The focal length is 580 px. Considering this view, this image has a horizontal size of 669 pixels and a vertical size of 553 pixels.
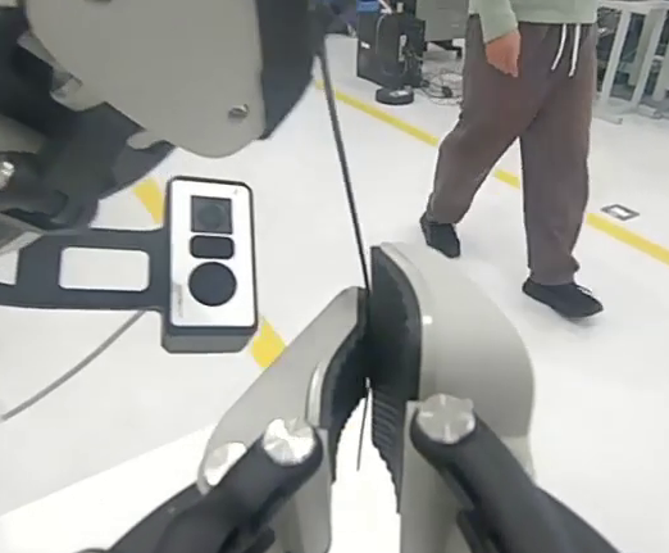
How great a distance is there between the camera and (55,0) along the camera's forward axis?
10.4cm

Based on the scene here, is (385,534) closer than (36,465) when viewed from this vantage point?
Yes

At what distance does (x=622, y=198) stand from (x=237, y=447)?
2.757 meters

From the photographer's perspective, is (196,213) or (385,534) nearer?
(196,213)

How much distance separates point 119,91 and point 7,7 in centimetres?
2.3

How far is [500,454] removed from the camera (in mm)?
80

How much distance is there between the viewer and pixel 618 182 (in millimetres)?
2610

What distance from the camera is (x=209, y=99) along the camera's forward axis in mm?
130

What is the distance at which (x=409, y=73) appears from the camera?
365.0 cm

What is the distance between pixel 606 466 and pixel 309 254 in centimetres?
116.2

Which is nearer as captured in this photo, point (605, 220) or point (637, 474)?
point (637, 474)

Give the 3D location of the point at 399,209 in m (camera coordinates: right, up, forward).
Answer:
(0.276, 0.270, 2.344)

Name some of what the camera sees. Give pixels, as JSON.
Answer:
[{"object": "zip tie", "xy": [340, 163]}]

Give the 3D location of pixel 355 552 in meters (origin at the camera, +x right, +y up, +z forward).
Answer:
(0.017, -0.202, 0.414)

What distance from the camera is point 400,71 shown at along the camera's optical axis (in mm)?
3624

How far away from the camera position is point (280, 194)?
2.427 m

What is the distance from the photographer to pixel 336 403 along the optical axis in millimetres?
102

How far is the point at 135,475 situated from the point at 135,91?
421mm
